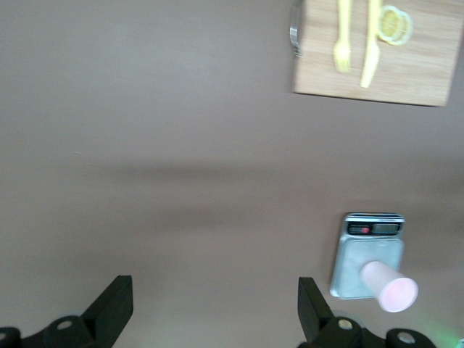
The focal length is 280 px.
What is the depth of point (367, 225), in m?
0.602
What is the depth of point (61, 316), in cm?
55.5
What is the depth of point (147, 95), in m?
0.486
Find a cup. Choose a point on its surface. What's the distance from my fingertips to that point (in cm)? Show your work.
Where the fingertips would meet: pixel (216, 283), depth ≈ 16.4 cm
Cup: pixel (395, 291), depth ≈ 53.4 cm
Ahead = object depth - fingertip depth = 53.4 - 16.4 = 37.0 cm
Right of the fingertips ≈ 31.9 cm
Down from the fingertips ≈ 15.8 cm
Straight-line distance = √(ahead² + right² + down²) = √(37.0² + 31.9² + 15.8²) = 51.3 cm
